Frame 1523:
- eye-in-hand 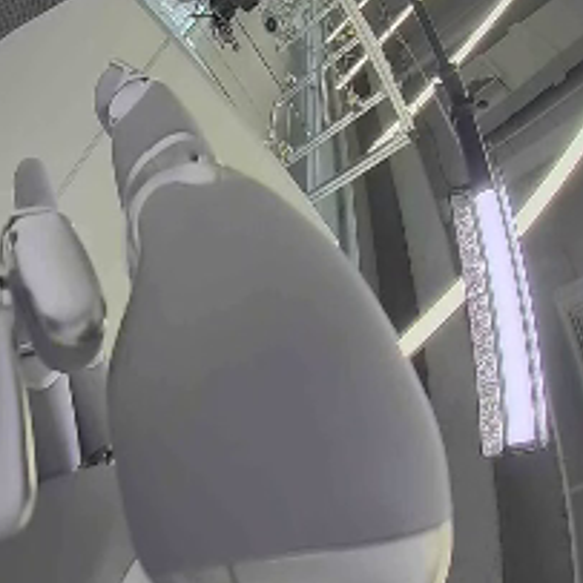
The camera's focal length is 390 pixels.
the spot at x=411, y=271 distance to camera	2.40 m
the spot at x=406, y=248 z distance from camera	2.48 m
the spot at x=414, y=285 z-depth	2.36 m
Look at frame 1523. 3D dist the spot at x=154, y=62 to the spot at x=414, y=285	1.87 m
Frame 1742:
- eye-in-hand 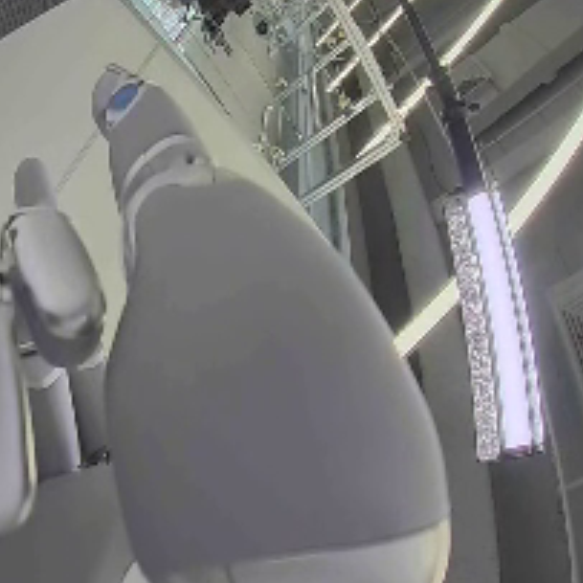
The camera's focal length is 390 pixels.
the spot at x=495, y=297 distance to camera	0.64 m
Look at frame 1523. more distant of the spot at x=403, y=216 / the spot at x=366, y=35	the spot at x=403, y=216
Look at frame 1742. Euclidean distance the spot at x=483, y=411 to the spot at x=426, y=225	2.01 m
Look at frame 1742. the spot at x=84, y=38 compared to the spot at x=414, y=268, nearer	the spot at x=84, y=38
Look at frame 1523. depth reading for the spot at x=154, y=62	0.93 m
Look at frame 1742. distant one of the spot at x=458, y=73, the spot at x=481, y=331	the spot at x=458, y=73
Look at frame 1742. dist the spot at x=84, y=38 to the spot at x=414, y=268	2.09 m
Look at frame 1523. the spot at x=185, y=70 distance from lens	1.00 m
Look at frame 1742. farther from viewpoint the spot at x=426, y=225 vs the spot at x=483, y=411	the spot at x=426, y=225
